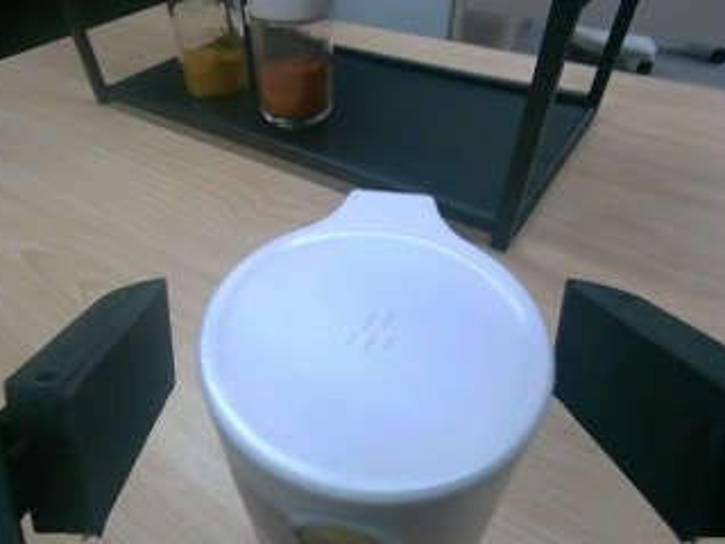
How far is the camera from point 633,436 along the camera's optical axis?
8.4 cm

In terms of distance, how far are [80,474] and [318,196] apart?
0.302 m

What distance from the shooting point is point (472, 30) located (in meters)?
1.803

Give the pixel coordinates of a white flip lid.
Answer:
(379, 341)

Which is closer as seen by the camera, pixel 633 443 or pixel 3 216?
pixel 633 443

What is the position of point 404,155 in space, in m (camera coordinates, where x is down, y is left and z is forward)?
(-0.087, -0.031, 0.373)

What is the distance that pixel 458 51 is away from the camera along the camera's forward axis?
22.53 inches

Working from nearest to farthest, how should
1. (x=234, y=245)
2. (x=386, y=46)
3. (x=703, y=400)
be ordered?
(x=703, y=400)
(x=234, y=245)
(x=386, y=46)

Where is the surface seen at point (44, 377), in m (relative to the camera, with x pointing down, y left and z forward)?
(0.014, 0.043, 0.062)

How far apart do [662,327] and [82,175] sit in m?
0.403

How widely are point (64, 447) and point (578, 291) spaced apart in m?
0.088

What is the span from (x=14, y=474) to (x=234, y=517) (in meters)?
0.161

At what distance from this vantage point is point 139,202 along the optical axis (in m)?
0.346

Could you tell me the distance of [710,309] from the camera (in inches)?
12.29

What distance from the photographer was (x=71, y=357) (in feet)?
0.218

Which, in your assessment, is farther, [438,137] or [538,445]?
[438,137]

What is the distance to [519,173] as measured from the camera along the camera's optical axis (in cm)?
27.9

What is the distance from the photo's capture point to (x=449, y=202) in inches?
12.93
